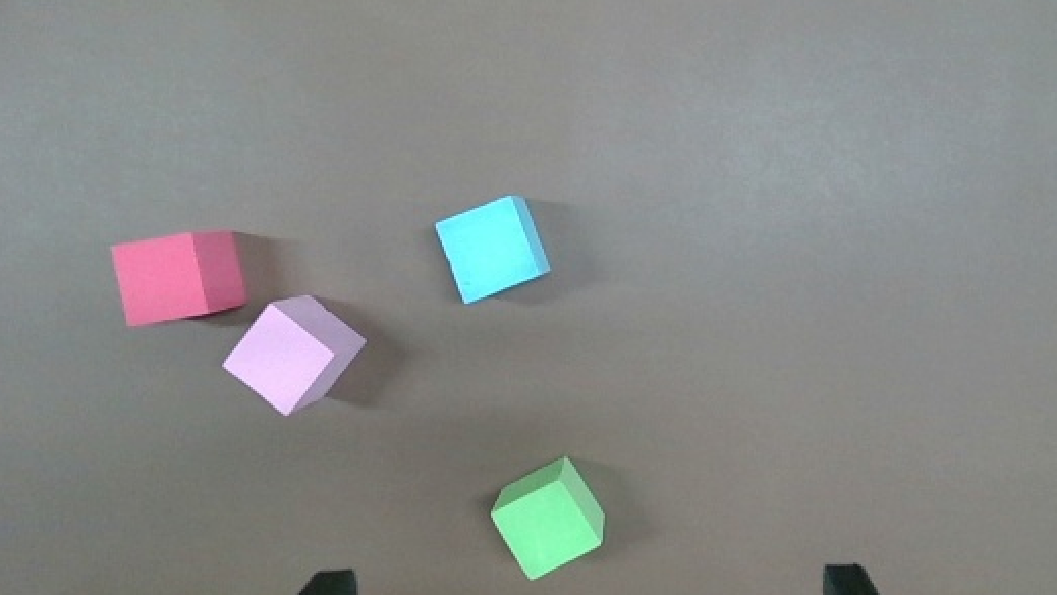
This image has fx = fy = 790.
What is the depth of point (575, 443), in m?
0.630
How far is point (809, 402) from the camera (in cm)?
62.6
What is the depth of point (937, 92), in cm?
60.4
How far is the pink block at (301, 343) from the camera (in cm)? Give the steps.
Real span ≈ 7.7 cm
Edge pixels: (261, 394), (327, 311)
Apparent span = √((327 − 261)² + (394 − 311)²) = 106 px
Depth = focal length × real span ÷ apparent span = 790 × 7.7 ÷ 106 = 57.4 cm
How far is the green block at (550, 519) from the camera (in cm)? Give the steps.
Real span ≈ 7.3 cm
Edge pixels: (525, 475), (572, 559)
Apparent span = √((572 − 525)² + (559 − 475)²) = 96 px
Depth = focal length × real span ÷ apparent span = 790 × 7.3 ÷ 96 = 60.1 cm
